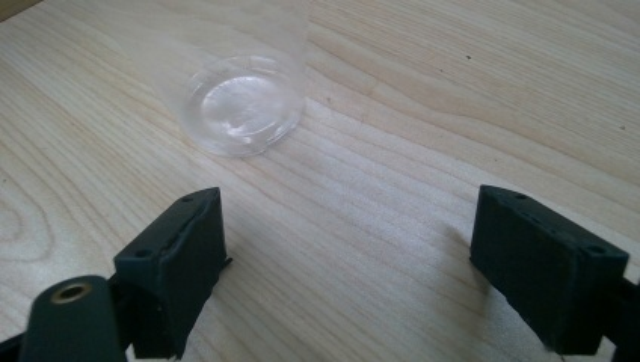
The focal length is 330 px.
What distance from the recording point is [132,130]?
0.126 meters

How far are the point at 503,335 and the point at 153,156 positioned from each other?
12.7 cm

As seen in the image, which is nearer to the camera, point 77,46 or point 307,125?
point 307,125

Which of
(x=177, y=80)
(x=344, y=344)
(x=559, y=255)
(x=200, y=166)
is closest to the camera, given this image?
(x=559, y=255)

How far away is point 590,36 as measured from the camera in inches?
5.99

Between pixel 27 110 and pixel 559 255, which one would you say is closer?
pixel 559 255

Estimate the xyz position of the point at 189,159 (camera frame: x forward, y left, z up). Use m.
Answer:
(0.120, 0.047, 0.008)

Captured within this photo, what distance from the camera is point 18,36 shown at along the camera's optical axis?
0.154 metres

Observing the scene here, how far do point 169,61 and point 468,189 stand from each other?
13.5 cm

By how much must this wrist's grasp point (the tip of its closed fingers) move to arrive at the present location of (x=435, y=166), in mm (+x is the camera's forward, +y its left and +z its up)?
(5, -33, 12)

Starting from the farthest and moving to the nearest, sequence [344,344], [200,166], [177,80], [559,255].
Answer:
[177,80] → [200,166] → [344,344] → [559,255]

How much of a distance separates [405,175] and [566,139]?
6.5 centimetres

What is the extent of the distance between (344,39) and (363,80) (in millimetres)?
27

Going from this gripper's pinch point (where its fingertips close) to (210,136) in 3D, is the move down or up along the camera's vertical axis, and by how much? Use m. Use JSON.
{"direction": "up", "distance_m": 0.023}

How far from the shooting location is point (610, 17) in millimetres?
159

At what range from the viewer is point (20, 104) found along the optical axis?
0.133m

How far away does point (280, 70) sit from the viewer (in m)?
0.140

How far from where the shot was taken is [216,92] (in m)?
0.131

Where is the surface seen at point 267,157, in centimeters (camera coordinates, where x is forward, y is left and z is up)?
(12.0, 1.9, 0.8)

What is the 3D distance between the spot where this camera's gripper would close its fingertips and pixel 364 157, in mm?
18

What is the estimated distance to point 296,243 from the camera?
0.341ft

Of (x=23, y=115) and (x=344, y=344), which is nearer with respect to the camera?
(x=344, y=344)

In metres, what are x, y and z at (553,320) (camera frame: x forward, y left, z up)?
(0.062, -0.045, -0.027)

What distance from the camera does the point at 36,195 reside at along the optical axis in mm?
113

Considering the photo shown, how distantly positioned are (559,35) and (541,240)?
0.137m

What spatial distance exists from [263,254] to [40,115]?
0.110 metres

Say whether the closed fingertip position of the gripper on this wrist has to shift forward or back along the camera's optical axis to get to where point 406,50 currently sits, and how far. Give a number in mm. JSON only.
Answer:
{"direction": "forward", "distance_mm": 35}
